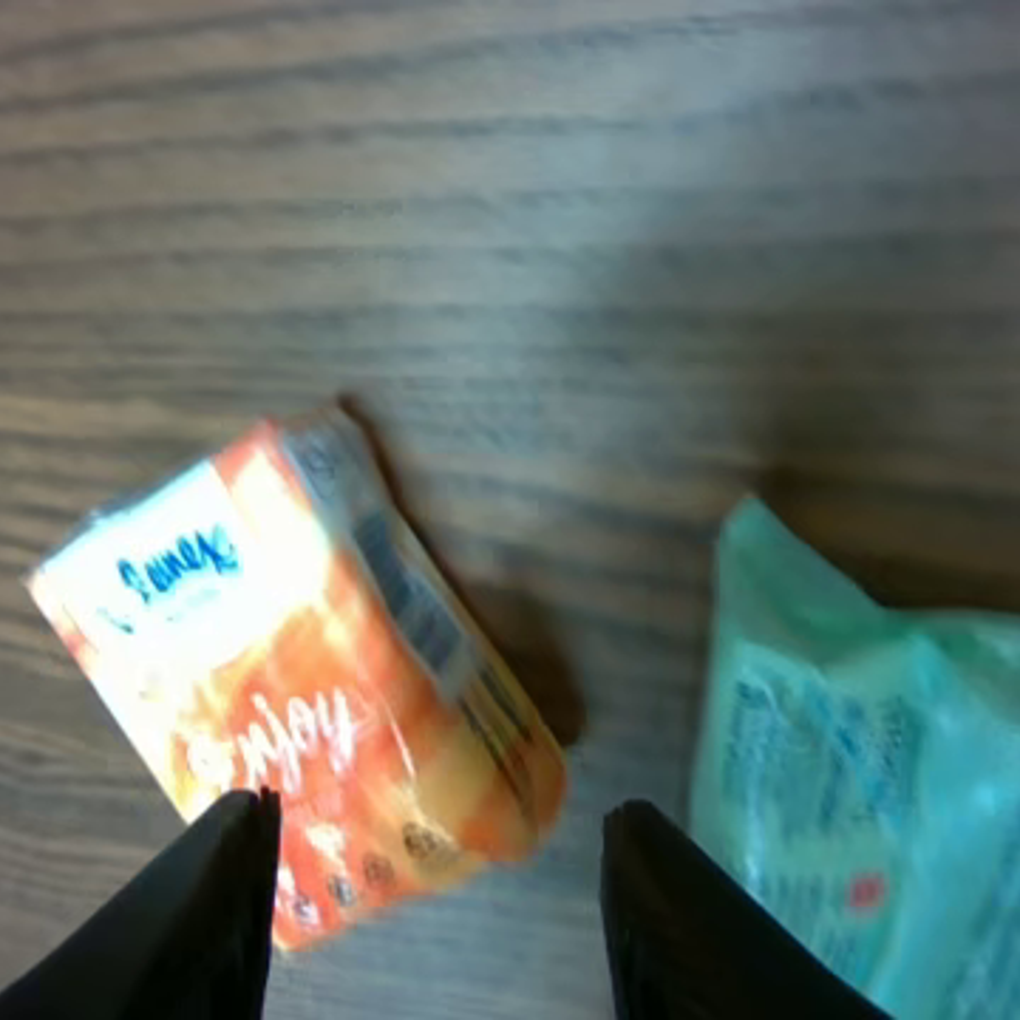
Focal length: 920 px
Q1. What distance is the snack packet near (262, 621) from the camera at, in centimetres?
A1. Estimated at 12.4 cm.

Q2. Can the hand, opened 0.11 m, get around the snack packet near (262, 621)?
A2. Yes

